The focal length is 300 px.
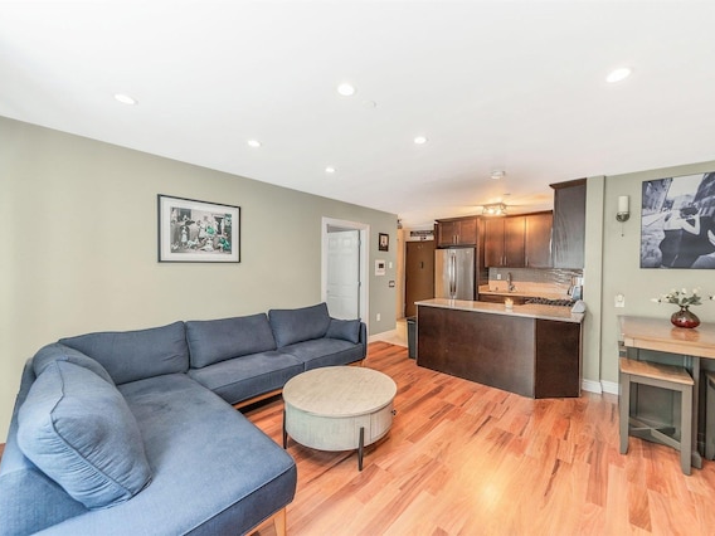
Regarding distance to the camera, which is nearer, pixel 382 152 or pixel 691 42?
pixel 691 42

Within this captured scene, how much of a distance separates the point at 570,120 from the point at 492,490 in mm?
2408

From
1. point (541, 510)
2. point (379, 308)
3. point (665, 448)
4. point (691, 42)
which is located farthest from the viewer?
point (379, 308)

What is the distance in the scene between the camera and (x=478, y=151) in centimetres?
246

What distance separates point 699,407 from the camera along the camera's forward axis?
208cm

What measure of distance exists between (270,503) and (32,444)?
2.94ft

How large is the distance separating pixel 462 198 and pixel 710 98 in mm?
2517

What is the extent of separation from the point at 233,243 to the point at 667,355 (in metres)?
4.19

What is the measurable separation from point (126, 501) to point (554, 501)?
212cm

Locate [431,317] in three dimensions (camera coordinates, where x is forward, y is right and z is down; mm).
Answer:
(3847, 984, 646)

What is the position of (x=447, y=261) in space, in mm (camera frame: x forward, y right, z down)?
(5564, 1738, -140)

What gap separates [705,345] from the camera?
1758 mm

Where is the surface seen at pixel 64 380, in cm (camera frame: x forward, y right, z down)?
(146, -135, 52)

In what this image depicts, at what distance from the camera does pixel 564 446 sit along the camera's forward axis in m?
2.17

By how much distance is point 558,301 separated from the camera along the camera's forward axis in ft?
14.6

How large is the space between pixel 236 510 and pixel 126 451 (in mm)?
502

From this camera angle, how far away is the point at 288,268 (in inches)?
153

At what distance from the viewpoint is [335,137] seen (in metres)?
2.32

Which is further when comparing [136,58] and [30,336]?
[30,336]

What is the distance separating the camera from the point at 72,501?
118 centimetres

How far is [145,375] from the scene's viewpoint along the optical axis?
2.45 metres

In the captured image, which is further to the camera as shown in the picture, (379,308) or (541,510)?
(379,308)

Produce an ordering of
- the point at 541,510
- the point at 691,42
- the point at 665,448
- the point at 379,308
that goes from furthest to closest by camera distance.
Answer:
the point at 379,308 > the point at 665,448 > the point at 541,510 > the point at 691,42
